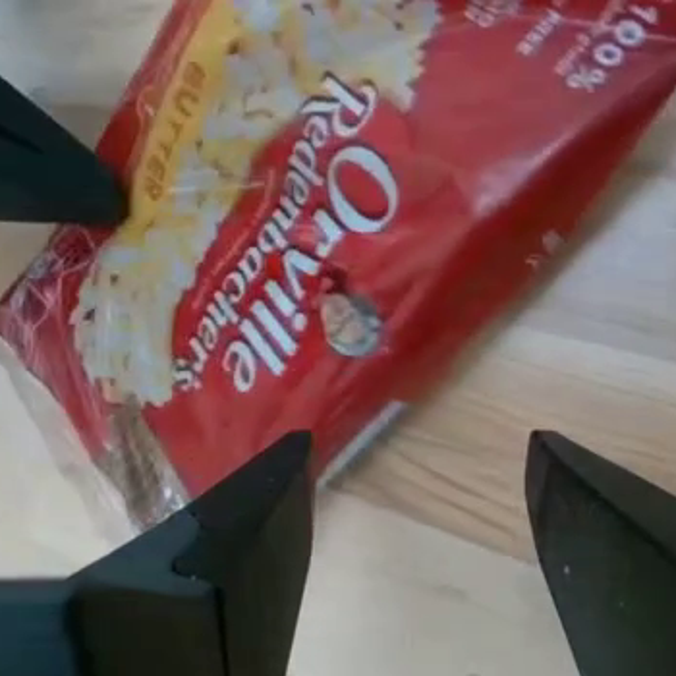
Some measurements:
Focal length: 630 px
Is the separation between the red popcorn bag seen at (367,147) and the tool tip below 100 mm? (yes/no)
Yes

